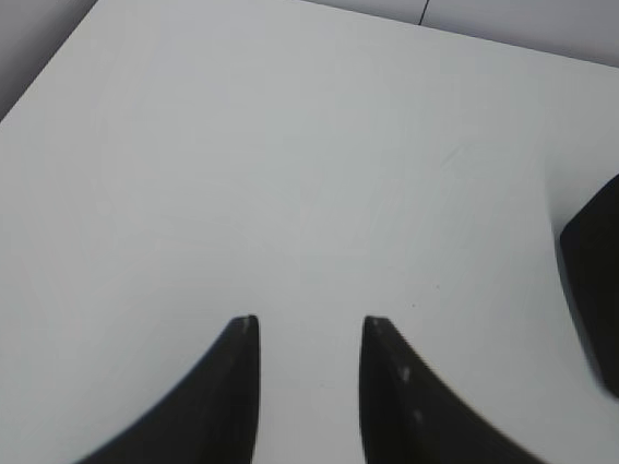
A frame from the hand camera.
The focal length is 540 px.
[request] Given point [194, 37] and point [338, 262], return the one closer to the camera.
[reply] point [338, 262]
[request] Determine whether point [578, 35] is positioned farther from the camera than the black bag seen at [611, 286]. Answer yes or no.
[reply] Yes
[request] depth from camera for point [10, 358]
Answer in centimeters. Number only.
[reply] 29.4
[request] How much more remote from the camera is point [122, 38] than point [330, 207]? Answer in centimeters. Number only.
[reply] 9.9
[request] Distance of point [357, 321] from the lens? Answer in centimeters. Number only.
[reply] 34.1
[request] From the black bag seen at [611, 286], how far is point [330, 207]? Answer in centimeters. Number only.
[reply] 19.2
